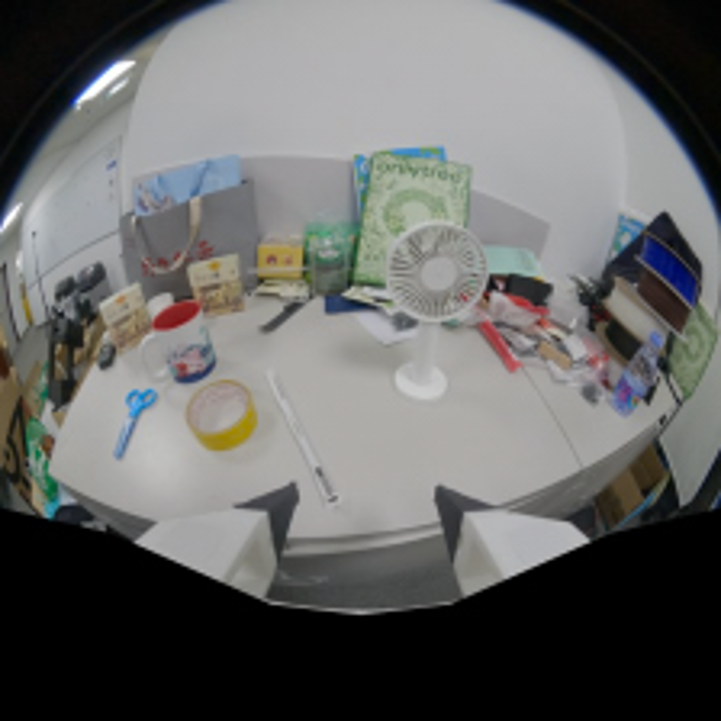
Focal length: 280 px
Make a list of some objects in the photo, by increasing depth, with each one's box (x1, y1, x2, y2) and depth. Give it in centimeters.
white stick: [267, 370, 341, 505]; 24.6 cm
white desk fan: [386, 222, 489, 399]; 25.9 cm
blue scissors: [116, 389, 158, 460]; 30.4 cm
red and white mug: [142, 299, 216, 383]; 30.7 cm
yellow tape roll: [187, 380, 258, 451]; 31.9 cm
gray paper bag: [119, 180, 261, 299]; 41.3 cm
small beige box: [187, 254, 245, 315]; 45.5 cm
green plastic container: [303, 222, 357, 296]; 50.1 cm
black knife: [261, 303, 306, 332]; 50.5 cm
yellow box: [258, 245, 303, 280]; 53.6 cm

